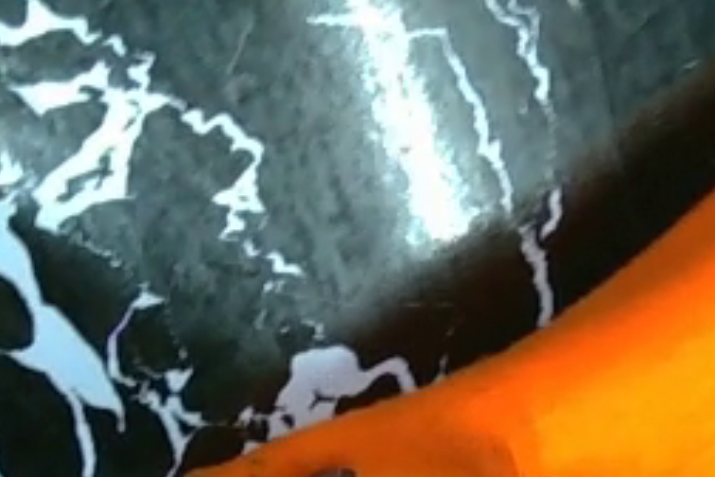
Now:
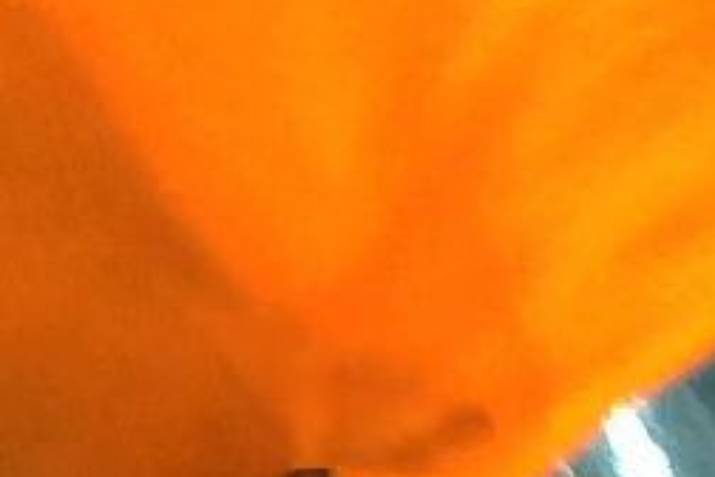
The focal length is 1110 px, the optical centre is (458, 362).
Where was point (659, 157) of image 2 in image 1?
out of view
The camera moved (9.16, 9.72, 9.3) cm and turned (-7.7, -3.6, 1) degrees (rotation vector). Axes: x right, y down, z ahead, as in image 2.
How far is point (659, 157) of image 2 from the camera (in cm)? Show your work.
Match in image 1: out of view, so can't triangulate
Depth by eye ~ 15.9 cm
